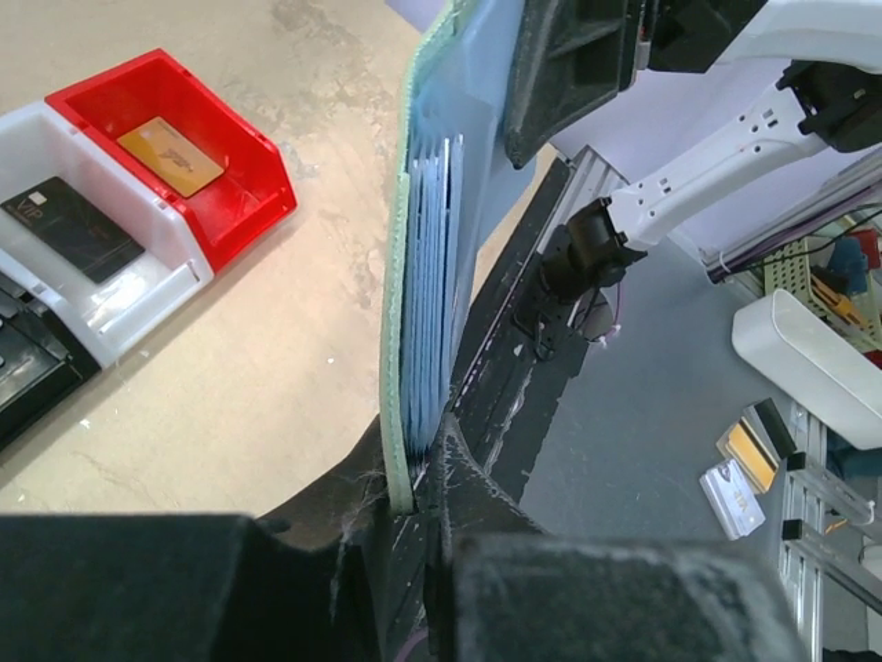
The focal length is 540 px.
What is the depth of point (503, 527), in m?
0.033
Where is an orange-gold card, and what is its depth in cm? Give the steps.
Location: (168, 155)
Opposite edges: (137, 128), (206, 184)
Apparent span = √((206 − 137)² + (184 − 128)²) = 89 px
Physical span ≈ 8.6 cm
Distance from the camera = focal length × physical span ÷ apparent span = 540 × 8.6 ÷ 89 = 52.2 cm
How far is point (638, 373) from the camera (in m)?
0.733
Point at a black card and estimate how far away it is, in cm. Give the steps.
Location: (69, 228)
Opposite edges: (28, 190), (123, 267)
Apparent span = √((123 − 28)² + (267 − 190)²) = 122 px
Physical span ≈ 10.2 cm
Distance from the camera = focal length × physical span ÷ apparent span = 540 × 10.2 ÷ 122 = 45.1 cm
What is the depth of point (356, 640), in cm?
6.6
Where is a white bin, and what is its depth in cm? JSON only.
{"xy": [152, 283], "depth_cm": 48.2}
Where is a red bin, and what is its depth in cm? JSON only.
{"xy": [241, 193], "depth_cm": 55.9}
